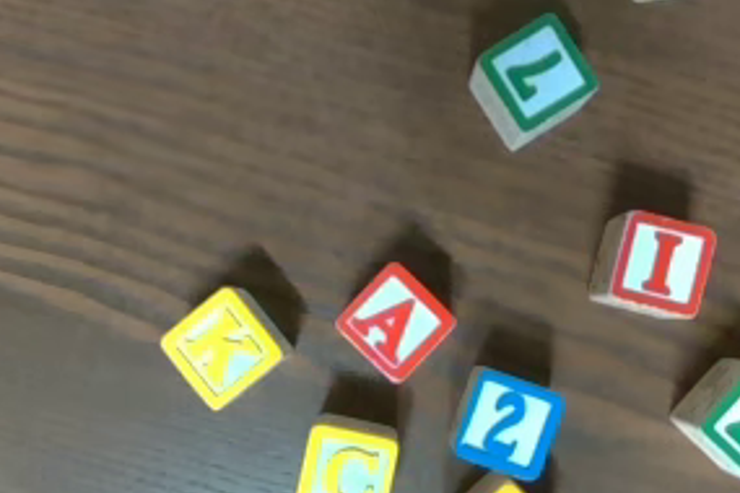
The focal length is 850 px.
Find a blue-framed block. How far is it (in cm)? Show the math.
Pixel: (497, 455)
Edge pixels: (459, 409), (553, 440)
Apparent span = √((553 - 459)² + (440 - 409)²) = 99 px
Physical span ≈ 3.2 cm
Distance from the camera = focal length × physical span / apparent span = 850 × 3.2 / 99 = 27.5 cm
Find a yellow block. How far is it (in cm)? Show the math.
Pixel: (227, 348)
Edge pixels: (186, 376), (263, 315)
Apparent span = √((263 - 186)² + (376 - 315)²) = 98 px
Physical span ≈ 3.2 cm
Distance from the camera = focal length × physical span / apparent span = 850 × 3.2 / 98 = 27.8 cm
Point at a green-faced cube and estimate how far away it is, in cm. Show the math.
Pixel: (533, 84)
Edge pixels: (505, 39), (559, 124)
Apparent span = √((559 - 505)² + (124 - 39)²) = 101 px
Physical span ≈ 3.3 cm
Distance from the camera = focal length × physical span / apparent span = 850 × 3.3 / 101 = 27.8 cm
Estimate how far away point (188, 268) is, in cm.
30.6
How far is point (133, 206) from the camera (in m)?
0.31
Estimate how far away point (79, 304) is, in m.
0.31
